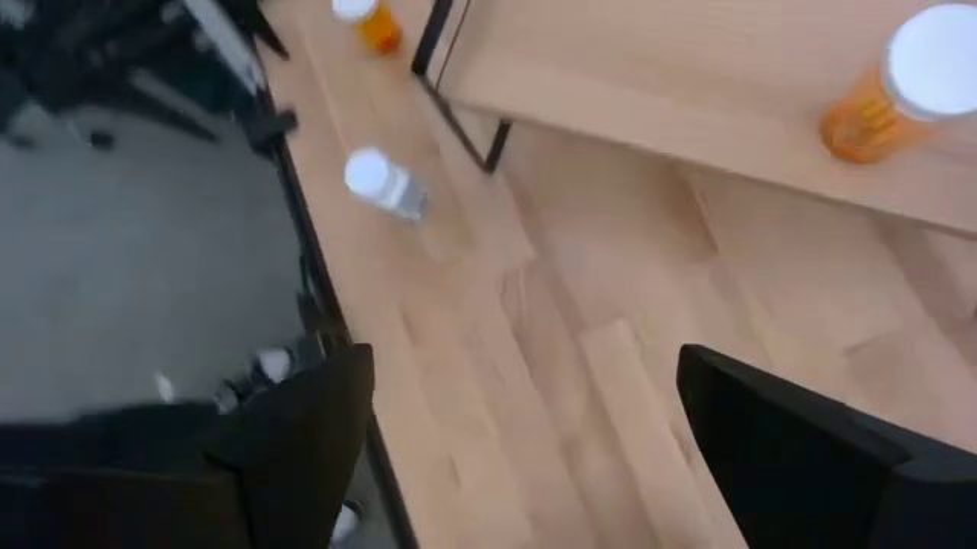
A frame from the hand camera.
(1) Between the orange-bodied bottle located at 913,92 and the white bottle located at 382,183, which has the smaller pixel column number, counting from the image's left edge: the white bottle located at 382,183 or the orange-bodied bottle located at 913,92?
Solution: the white bottle
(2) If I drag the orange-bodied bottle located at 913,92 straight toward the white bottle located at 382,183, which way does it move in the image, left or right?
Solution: left
